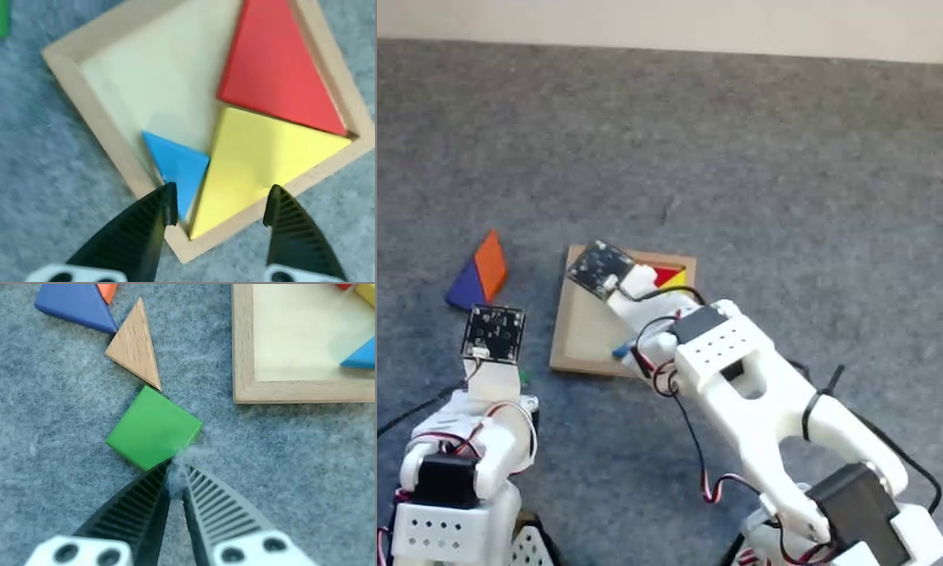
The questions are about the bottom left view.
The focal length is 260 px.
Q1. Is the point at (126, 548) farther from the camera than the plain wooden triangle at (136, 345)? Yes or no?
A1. no

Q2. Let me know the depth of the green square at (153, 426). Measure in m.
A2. about 0.129 meters

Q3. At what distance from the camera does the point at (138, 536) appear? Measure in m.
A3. about 0.081 meters

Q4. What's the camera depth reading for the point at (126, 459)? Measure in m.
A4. about 0.139 meters

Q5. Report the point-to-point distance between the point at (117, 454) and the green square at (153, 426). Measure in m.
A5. about 0.027 meters

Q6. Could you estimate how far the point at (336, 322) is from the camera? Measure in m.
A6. about 0.136 meters

